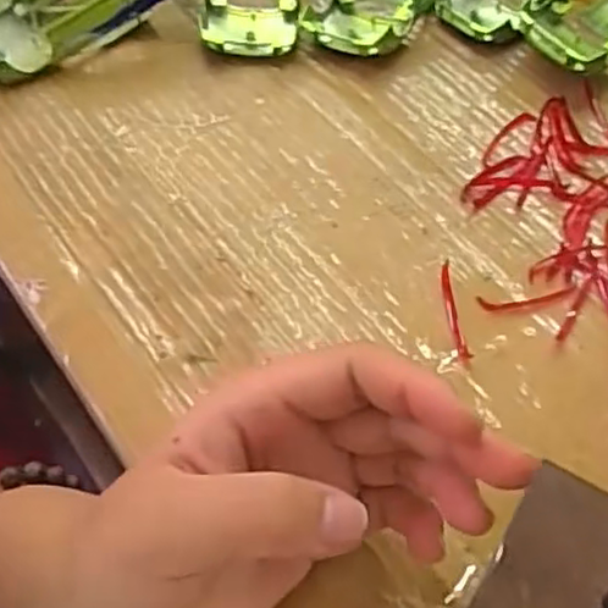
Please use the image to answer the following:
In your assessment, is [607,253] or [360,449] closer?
[360,449]

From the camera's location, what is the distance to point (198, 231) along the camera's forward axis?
0.36m

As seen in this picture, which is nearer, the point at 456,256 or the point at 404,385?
the point at 404,385

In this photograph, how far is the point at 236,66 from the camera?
42.9cm

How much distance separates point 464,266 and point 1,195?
0.678 feet

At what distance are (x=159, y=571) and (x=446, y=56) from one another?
0.30m

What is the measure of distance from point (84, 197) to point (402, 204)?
14.3cm

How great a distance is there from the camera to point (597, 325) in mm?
330

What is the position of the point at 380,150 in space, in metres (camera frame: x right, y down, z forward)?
(0.036, -0.073, 0.384)

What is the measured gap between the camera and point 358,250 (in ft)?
1.17

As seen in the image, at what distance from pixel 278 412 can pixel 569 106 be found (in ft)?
0.82

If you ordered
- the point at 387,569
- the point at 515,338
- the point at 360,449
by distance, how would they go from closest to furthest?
the point at 360,449 → the point at 387,569 → the point at 515,338

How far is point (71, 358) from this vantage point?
337 millimetres

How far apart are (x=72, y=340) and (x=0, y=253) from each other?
5.6 centimetres

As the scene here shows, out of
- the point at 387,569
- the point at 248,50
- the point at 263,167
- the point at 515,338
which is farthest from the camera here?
the point at 248,50

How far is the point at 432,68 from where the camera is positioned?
41.5 cm

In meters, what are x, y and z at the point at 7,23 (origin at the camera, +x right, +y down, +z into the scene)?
(-0.155, -0.149, 0.441)

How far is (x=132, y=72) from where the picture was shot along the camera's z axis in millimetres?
427

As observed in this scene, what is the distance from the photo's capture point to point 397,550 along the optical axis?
0.931 ft

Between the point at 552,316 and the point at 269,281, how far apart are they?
0.12 meters

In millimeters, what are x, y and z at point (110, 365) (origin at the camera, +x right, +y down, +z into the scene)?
(-74, 23, 334)

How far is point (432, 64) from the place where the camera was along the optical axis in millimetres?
418

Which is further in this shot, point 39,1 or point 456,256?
point 39,1
